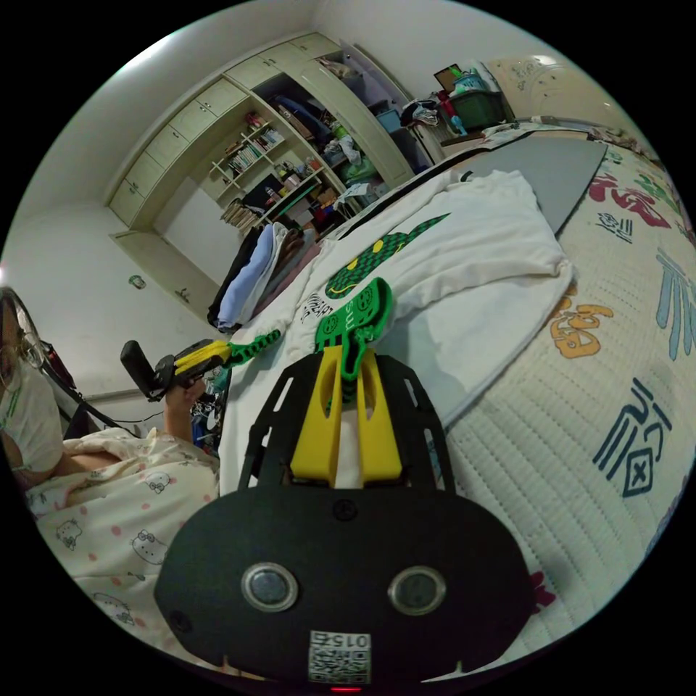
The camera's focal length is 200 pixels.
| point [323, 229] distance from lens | 12 ft. |
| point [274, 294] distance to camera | 4 ft. |
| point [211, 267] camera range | 12 ft. |
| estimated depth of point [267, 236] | 3 ft. |
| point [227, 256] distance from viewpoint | 12 ft. |
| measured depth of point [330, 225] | 12 ft. |
